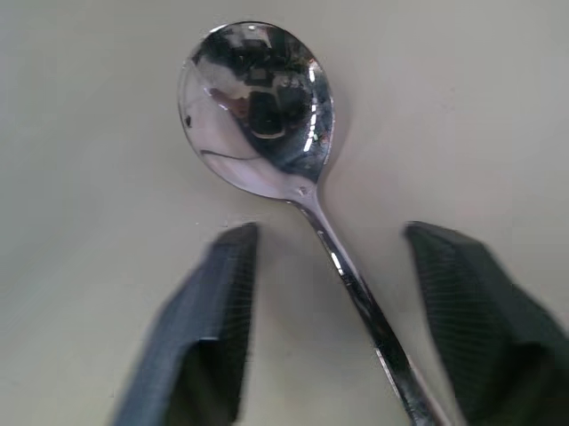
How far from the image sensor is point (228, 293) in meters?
0.07

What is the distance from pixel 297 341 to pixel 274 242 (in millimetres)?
29

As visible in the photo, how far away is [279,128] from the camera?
0.335 feet

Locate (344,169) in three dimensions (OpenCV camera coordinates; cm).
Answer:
(2.0, -1.3, 11.0)

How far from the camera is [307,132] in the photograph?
0.10 meters

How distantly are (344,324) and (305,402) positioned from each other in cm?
2.2

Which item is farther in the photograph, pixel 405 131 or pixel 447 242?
pixel 405 131

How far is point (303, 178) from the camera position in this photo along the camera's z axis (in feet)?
0.34

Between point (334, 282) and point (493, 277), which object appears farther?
point (334, 282)

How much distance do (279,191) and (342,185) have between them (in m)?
0.02

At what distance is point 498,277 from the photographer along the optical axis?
0.07 meters

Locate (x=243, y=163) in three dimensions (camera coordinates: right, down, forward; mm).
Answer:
(-11, -14, 101)

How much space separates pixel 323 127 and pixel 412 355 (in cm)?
6.7

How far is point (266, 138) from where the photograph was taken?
102mm

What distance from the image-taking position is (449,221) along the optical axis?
0.10 metres

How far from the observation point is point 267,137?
4.00 inches

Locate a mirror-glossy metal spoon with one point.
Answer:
(259,106)
